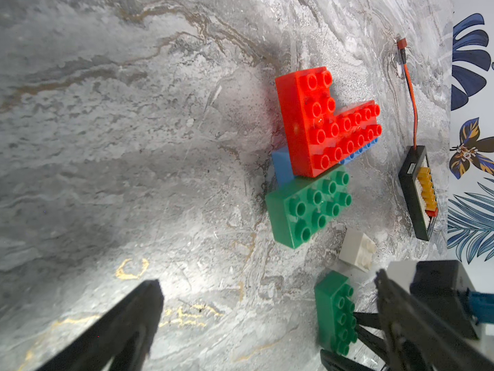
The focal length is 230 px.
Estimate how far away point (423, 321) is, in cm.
7.2
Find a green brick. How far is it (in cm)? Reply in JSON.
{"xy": [305, 205], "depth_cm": 13.8}
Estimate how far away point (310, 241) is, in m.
0.21
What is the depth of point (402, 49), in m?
0.32
